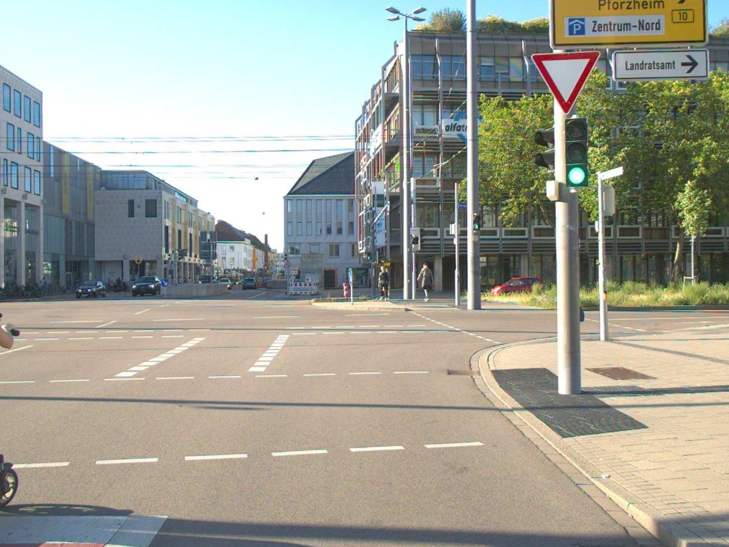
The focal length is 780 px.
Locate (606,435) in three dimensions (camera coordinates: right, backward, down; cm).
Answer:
(223, -716, 142)

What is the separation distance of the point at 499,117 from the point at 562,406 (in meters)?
48.2

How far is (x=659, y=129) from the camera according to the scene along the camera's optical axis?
62.2 m

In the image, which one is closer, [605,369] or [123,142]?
[605,369]

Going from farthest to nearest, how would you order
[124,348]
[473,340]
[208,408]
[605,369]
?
[473,340]
[124,348]
[605,369]
[208,408]

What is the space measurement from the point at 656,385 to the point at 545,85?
396cm

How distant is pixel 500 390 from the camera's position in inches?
399

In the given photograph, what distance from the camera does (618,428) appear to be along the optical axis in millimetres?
7424

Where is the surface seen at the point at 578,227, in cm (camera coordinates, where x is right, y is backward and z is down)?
(1822, -6571, -377)

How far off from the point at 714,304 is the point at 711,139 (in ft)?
96.2

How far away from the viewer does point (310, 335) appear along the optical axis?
18420 mm

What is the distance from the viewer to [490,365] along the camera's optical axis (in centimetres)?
1263

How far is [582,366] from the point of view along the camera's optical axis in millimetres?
12123

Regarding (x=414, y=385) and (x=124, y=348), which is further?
(x=124, y=348)

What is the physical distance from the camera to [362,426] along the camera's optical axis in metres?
7.76

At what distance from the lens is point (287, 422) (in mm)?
7838

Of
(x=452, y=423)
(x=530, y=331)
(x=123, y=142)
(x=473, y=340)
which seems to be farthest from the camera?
(x=123, y=142)

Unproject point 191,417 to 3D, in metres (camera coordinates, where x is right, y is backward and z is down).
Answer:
(-1.80, -8.09, 1.43)

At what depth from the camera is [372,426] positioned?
25.3 feet

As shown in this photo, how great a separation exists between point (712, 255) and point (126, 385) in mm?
70461

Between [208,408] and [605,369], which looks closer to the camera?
[208,408]

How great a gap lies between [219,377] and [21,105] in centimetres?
7783

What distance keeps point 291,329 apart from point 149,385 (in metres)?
9.63
